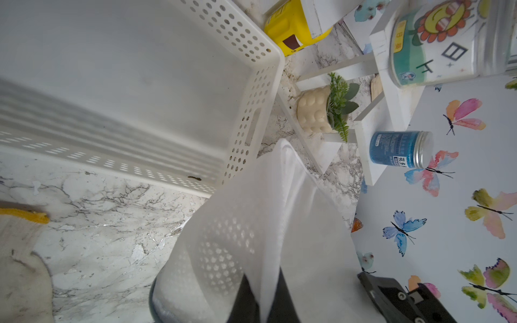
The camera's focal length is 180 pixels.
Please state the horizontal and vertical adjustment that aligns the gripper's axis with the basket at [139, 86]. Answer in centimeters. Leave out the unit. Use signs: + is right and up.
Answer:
[-18, 6]
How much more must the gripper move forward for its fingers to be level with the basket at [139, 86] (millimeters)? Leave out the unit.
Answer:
218
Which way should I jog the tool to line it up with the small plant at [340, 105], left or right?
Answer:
right
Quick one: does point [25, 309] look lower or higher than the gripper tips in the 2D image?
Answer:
lower
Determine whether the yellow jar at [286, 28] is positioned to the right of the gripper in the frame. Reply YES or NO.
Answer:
YES
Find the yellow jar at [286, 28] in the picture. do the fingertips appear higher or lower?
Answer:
lower
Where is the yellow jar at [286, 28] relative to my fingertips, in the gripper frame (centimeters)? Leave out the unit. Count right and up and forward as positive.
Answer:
[4, 14, 30]
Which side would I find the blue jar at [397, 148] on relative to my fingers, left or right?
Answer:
right
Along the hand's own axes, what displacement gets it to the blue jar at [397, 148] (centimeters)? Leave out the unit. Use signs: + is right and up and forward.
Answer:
[25, -4, 24]
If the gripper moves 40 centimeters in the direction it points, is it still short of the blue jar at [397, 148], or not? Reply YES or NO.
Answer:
NO
